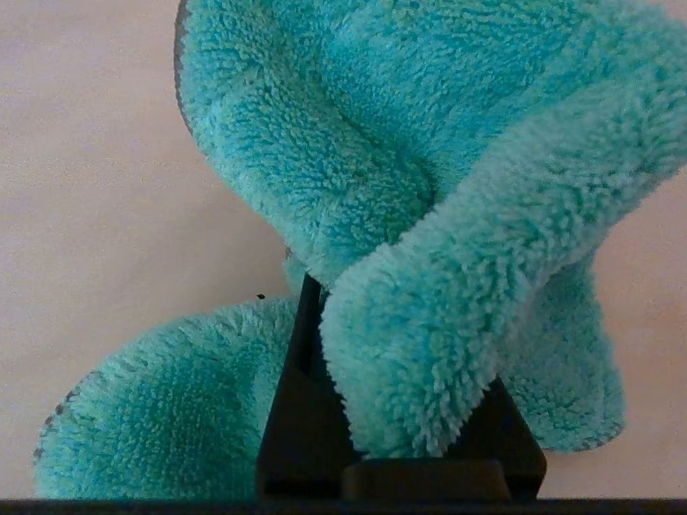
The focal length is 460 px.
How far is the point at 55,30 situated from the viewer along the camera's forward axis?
152mm

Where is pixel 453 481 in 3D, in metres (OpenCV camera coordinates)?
(0.014, 0.028, 0.057)

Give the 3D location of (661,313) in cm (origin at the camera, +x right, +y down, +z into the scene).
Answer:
(12.0, 2.1, 17.4)

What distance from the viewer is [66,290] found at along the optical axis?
11.9 centimetres

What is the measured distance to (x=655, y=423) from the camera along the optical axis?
158 mm

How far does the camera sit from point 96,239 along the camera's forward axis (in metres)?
0.126

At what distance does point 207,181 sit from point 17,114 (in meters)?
0.060

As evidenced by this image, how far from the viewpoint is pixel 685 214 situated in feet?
0.625

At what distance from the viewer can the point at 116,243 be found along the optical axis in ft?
0.416

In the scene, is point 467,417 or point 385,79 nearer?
point 467,417

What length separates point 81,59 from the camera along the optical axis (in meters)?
0.150

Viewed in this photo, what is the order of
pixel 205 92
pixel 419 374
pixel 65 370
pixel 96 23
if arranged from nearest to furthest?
pixel 419 374 → pixel 205 92 → pixel 65 370 → pixel 96 23

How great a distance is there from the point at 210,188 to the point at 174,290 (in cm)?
3.4

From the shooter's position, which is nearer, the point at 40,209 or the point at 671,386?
the point at 40,209

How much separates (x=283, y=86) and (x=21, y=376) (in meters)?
0.091

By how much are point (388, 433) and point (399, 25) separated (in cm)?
7.7

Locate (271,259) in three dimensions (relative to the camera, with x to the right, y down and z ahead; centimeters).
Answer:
(-2.1, 0.1, 13.5)

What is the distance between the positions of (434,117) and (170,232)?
0.262ft

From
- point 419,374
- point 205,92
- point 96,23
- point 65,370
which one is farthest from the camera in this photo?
point 96,23

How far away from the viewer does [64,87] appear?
14.4 cm

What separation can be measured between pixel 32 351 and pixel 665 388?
19.9 cm

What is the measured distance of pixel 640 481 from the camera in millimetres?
150

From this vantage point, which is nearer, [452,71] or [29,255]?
[452,71]
